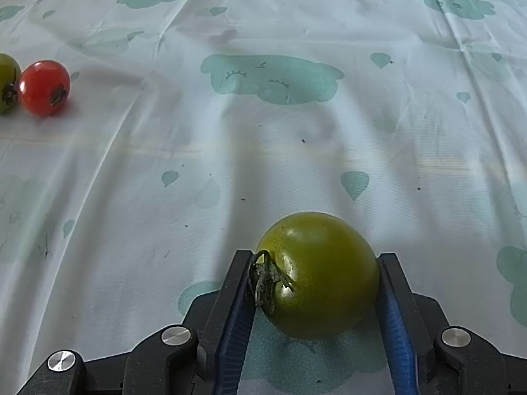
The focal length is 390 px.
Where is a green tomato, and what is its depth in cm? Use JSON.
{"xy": [317, 271], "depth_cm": 9.6}
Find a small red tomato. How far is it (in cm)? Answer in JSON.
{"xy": [43, 89], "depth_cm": 16.3}
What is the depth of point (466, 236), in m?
0.14
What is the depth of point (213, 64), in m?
0.20
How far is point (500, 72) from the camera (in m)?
0.21
